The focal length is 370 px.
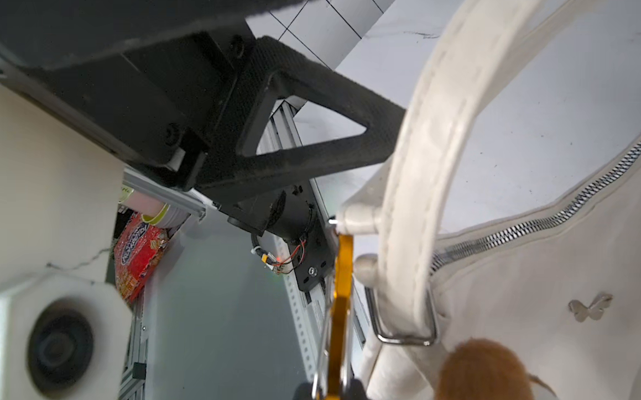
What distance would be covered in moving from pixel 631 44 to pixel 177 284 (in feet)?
2.68

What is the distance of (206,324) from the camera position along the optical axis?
0.67m

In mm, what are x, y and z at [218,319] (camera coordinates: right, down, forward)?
(-175, 190, 648)

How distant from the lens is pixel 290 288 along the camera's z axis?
21.46 inches

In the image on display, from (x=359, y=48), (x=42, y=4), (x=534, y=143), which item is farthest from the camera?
(x=359, y=48)

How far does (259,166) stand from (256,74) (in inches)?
1.19

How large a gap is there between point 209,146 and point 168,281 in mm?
797

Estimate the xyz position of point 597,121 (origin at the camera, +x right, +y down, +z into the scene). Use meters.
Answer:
(0.248, -0.066, 0.326)

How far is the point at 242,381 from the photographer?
54.5cm

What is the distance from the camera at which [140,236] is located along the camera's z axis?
0.92 metres

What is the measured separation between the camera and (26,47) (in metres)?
0.06

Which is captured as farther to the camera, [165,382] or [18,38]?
[165,382]

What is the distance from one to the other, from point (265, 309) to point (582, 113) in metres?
0.46

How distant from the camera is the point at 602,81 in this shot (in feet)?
1.10

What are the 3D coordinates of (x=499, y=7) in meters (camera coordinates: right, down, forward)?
(0.033, -0.033, 0.066)

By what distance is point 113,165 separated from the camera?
99 millimetres

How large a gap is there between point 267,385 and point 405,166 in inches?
19.56

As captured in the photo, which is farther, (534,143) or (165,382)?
(165,382)

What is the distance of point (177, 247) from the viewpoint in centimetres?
87.8

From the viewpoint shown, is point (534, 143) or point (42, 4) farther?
point (534, 143)

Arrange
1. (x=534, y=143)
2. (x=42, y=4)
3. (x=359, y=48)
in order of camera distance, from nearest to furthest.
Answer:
(x=42, y=4) → (x=534, y=143) → (x=359, y=48)

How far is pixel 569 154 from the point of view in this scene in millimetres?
332

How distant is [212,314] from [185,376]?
105mm
